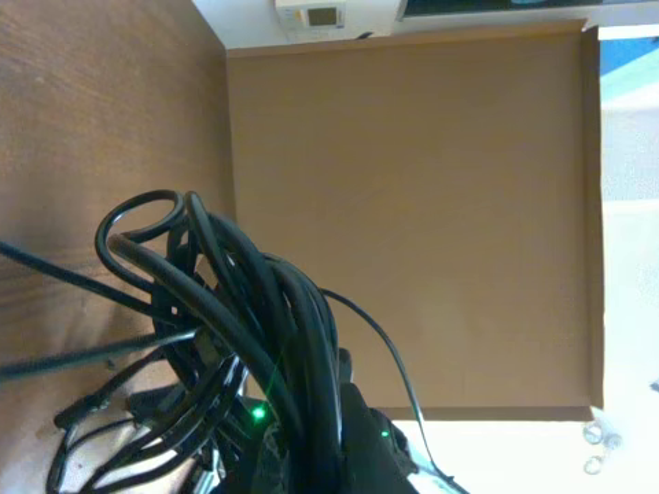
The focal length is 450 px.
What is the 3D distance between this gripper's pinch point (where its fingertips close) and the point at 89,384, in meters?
0.38

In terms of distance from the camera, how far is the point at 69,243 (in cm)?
37.7

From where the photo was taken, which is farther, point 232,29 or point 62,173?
point 232,29

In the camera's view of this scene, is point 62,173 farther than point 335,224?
No

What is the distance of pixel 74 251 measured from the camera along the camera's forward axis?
383 mm

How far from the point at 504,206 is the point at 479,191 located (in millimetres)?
62

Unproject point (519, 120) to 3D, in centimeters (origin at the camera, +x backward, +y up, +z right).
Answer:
(-94.0, 26.9, 40.2)

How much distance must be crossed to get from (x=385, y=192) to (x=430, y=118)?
184 millimetres

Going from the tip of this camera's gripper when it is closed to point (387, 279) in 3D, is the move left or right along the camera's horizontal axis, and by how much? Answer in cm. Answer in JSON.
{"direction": "right", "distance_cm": 12.9}

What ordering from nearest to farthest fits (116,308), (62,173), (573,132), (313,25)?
(62,173) < (116,308) < (313,25) < (573,132)

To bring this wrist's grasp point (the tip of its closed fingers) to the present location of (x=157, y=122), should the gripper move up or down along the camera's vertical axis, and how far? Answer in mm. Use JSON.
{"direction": "up", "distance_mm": 195}

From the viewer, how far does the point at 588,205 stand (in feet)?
3.09

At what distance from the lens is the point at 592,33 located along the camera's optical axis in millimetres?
909

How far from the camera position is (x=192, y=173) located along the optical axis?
70.5 centimetres

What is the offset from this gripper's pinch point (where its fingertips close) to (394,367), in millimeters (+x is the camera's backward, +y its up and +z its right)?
(-894, -232, 146)

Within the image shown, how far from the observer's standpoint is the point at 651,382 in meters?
2.31

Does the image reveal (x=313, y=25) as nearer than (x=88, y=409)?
No

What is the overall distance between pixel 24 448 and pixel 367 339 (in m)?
0.74

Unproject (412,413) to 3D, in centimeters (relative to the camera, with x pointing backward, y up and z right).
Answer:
(-97.5, -36.5, 18.2)

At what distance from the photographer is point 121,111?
48.1 centimetres

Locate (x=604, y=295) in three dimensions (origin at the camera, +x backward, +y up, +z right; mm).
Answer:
(-946, -104, 587)

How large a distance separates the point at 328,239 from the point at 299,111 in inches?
11.19

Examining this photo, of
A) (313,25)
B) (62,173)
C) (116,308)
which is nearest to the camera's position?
(62,173)

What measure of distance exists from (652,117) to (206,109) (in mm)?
2148

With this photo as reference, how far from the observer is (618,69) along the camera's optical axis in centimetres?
167.9

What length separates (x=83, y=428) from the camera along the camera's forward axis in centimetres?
38.2

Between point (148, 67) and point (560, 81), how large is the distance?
31.99 inches
